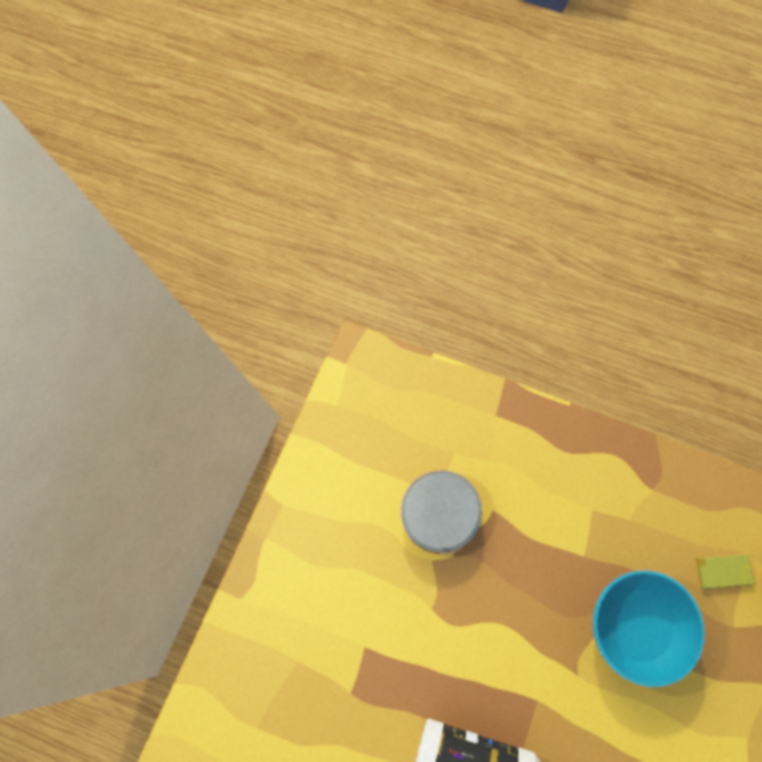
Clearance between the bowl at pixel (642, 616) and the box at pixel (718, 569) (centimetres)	3.3 cm
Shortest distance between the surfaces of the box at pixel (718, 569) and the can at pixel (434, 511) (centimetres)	23.1 cm
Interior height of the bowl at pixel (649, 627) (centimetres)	3.7 cm
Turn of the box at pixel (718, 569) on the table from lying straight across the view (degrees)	3 degrees
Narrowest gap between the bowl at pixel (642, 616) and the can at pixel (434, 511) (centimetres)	13.7 cm
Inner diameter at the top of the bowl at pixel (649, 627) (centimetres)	10.2 cm
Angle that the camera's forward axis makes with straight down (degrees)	18 degrees
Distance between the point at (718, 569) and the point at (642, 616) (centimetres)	9.6 cm
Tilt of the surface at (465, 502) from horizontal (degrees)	0 degrees
